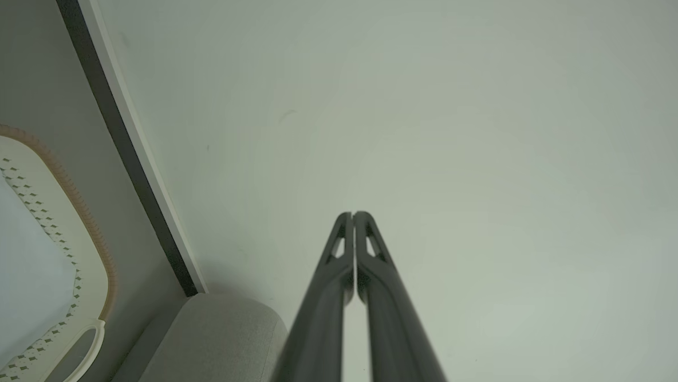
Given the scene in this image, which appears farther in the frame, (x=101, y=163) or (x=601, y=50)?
(x=101, y=163)

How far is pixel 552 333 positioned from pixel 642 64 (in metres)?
0.800

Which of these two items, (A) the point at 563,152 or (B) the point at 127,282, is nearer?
(A) the point at 563,152

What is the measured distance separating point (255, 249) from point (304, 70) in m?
0.455

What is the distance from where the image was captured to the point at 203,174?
0.612 m

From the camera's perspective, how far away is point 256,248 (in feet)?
2.354

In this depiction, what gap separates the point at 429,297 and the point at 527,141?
0.483 m

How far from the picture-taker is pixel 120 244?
596 mm

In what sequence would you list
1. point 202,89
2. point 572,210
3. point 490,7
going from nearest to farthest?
point 490,7 → point 202,89 → point 572,210

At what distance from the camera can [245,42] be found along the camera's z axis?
0.473m

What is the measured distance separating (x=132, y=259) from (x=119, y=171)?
199mm

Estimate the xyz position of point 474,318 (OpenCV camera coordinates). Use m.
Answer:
(0.412, 0.388, 0.815)

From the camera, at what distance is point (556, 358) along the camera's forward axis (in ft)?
2.975

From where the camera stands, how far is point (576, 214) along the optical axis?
23.96 inches

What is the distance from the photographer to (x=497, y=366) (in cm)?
95.3

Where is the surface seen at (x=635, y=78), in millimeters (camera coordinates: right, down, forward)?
(531, -202, 458)

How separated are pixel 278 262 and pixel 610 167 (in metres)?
0.790

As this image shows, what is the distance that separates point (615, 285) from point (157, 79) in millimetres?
1215

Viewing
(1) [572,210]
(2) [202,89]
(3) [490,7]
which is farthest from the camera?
(1) [572,210]

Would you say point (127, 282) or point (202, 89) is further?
point (127, 282)

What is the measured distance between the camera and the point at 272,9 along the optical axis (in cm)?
44.6

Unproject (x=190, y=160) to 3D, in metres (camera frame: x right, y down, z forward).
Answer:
(-0.313, -0.064, 0.598)

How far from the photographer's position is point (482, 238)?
2.169 feet
